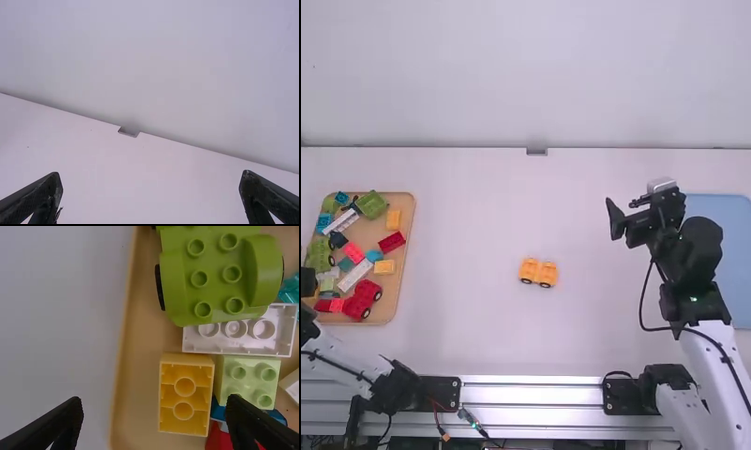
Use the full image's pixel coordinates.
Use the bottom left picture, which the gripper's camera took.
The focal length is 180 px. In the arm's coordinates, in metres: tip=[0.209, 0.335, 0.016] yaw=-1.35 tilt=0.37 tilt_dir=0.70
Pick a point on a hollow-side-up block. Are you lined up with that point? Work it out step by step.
Hollow-side-up block: at (184, 394)
Going straight down, the gripper lands at: (160, 387)
Offset right in the image ≈ 0.016 m
Offset up in the image ≈ -0.004 m
Image right, in the arm's axes = (cos(yaw), sin(yaw)) = (cos(-1.35), sin(-1.35)) = (0.219, -0.976)
Image up, in the arm's axes = (-sin(yaw), cos(yaw)) = (0.976, 0.219)
Move = offset right × image right + offset up × image up = 0.016 × (0.219, -0.976) + (-0.004) × (0.976, 0.219) = (0.000, -0.016) m
Goal = tip + move = (0.209, 0.335) + (0.000, -0.016) = (0.209, 0.319) m
Distance to move = √(0.000² + (-0.016)²) = 0.016 m
Lined up (within 0.02 m)? 0.016 < 0.02, so yes
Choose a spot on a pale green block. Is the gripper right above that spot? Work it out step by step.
Pale green block: at (248, 382)
Going straight down, the gripper lands at: (160, 387)
Offset right in the image ≈ 0.055 m
Offset up in the image ≈ 0.004 m
Image right, in the arm's axes = (cos(yaw), sin(yaw)) = (cos(-1.35), sin(-1.35)) = (0.219, -0.976)
Image up, in the arm's axes = (-sin(yaw), cos(yaw)) = (0.976, 0.219)
Move = offset right × image right + offset up × image up = 0.055 × (0.219, -0.976) + 0.004 × (0.976, 0.219) = (0.016, -0.053) m
Goal = tip + move = (0.209, 0.335) + (0.016, -0.053) = (0.225, 0.282) m
Distance to move = √(0.016² + (-0.053)²) = 0.055 m
Lined up (within 0.02 m)? 0.055 ≥ 0.02, so no
